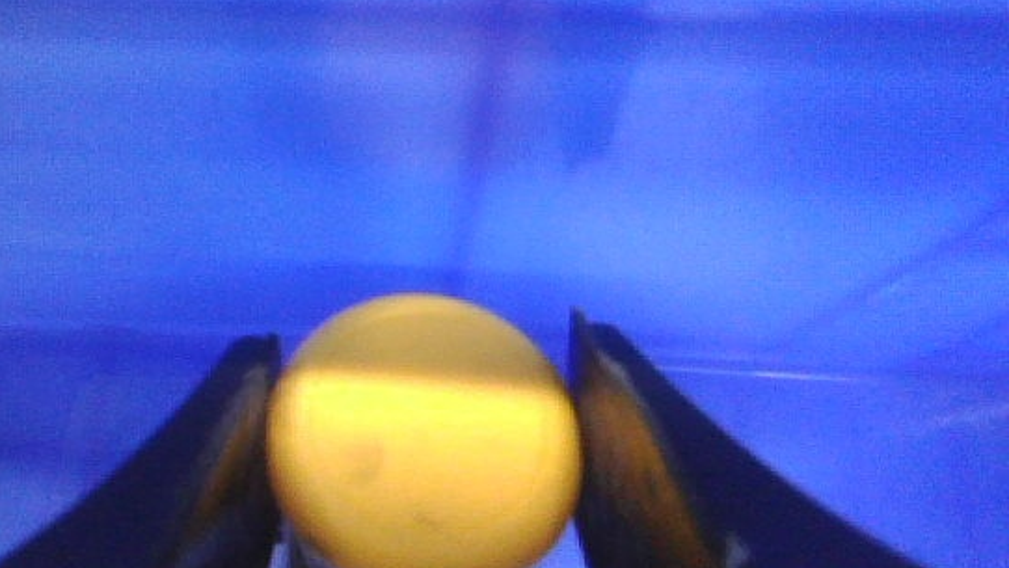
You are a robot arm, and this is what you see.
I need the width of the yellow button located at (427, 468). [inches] 1.2 in.
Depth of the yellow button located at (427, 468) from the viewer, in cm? 9.1 cm.
